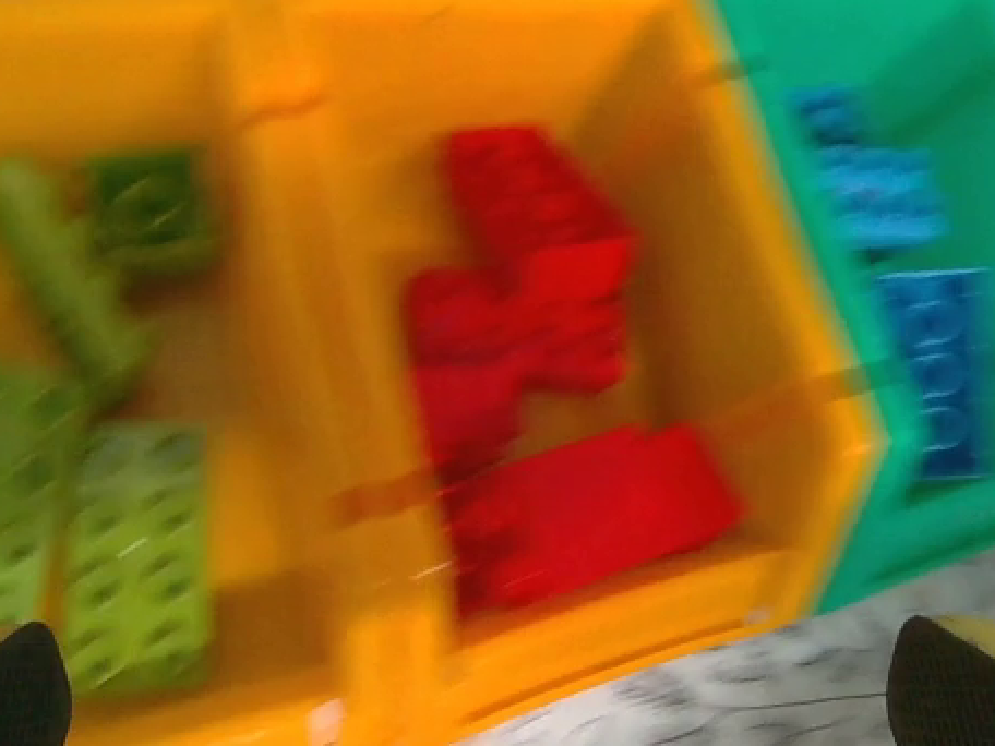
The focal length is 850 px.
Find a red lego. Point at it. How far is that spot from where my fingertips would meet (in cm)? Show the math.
Where the fingertips would meet: pixel (475, 661), depth ≈ 9.4 cm
Red lego: pixel (550, 234), depth ≈ 23.7 cm
Forward = object depth − fingertip depth = 23.7 − 9.4 = 14.3 cm
Right of the fingertips ≈ 2.4 cm
Down from the fingertips ≈ -6.7 cm
Distance = √(forward² + right² + down²) = √(14.3² + 2.4² + (-6.7)²) = 16.0 cm
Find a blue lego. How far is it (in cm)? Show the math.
Position in the image: (939, 310)
Edge pixels: (934, 272), (941, 479)
Size in the image = √((941 − 934)² + (479 − 272)²) = 207 px
Actual size ≈ 6.4 cm
Distance from the camera = focal length × actual size / size in the image = 850 × 6.4 / 207 = 26.3 cm
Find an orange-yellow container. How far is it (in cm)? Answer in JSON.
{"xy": [598, 55], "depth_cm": 24.6}
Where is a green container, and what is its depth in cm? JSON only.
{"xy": [924, 38], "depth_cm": 28.9}
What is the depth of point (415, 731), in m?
0.192
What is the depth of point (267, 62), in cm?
18.8
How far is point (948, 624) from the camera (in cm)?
8.5
